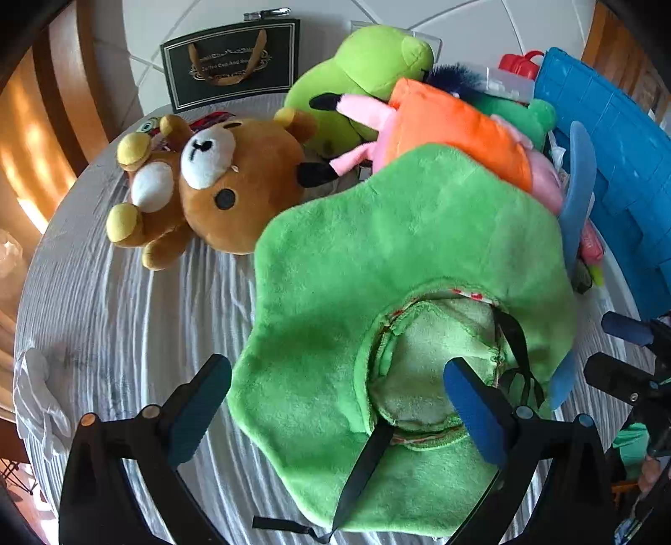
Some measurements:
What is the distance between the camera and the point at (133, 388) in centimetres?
about 17.1 centimeters
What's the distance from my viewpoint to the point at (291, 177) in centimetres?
about 19.7 centimeters
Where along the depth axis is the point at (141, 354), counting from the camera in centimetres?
about 18.9 centimeters
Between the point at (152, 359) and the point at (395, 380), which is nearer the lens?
the point at (395, 380)
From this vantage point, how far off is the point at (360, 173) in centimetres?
about 26.0 centimeters
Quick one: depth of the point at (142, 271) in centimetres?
about 23.2 centimeters
